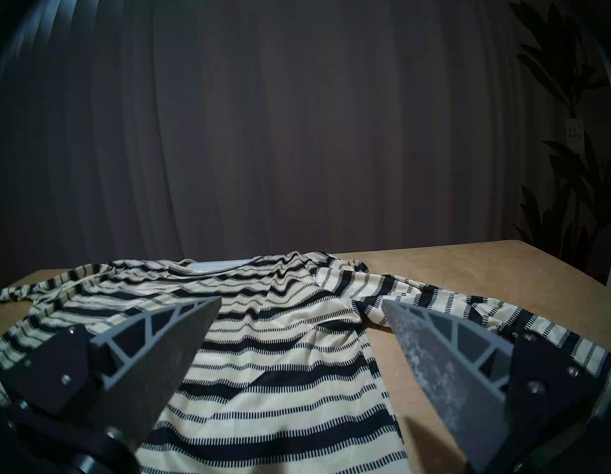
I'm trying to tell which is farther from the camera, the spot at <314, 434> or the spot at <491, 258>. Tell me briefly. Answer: The spot at <491, 258>, it's more distant.
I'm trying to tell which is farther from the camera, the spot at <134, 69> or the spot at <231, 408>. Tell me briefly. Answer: The spot at <134, 69>, it's more distant.
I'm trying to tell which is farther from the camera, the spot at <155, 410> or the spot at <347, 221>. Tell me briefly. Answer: The spot at <347, 221>, it's more distant.
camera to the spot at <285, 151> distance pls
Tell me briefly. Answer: Maybe 99 cm.
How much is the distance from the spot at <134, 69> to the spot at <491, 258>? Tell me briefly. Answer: It's about 141 cm.
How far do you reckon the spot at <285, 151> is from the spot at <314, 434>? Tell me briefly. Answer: Estimated: 98 cm.
